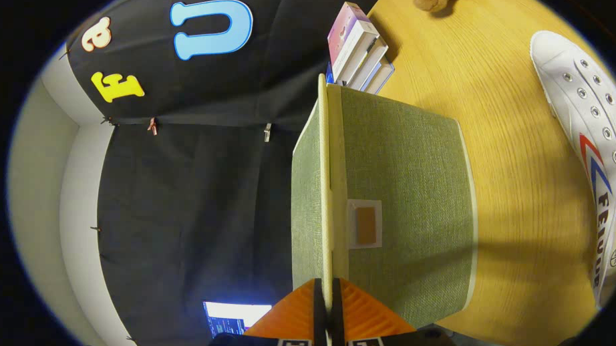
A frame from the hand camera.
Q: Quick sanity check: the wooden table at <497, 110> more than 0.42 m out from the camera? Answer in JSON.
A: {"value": false}
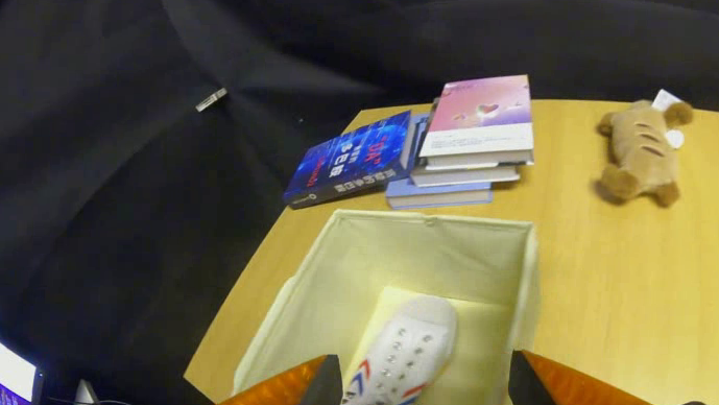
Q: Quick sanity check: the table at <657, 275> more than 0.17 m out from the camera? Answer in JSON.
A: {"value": true}
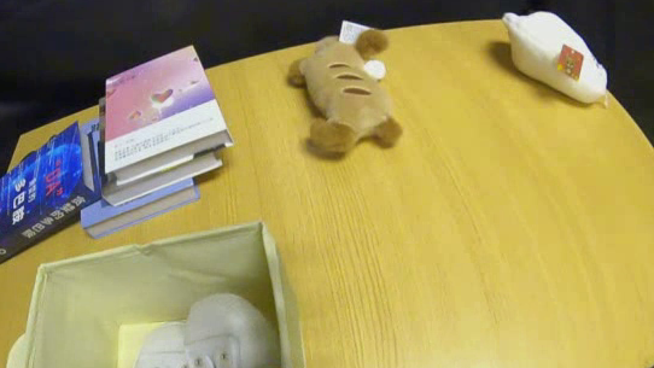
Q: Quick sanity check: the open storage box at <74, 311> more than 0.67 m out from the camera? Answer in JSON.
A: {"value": false}
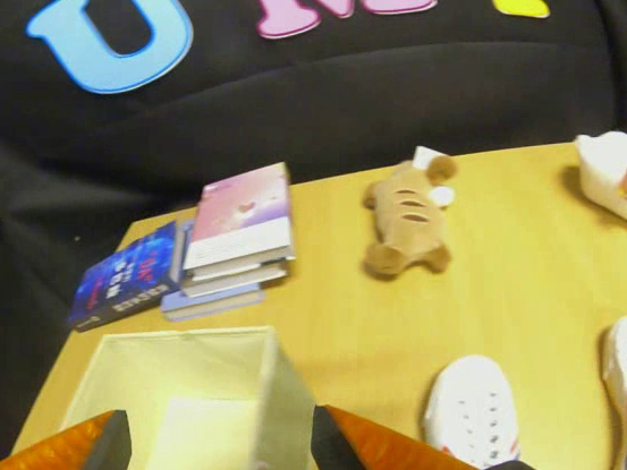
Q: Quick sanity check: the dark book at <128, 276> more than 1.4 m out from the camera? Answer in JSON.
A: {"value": false}
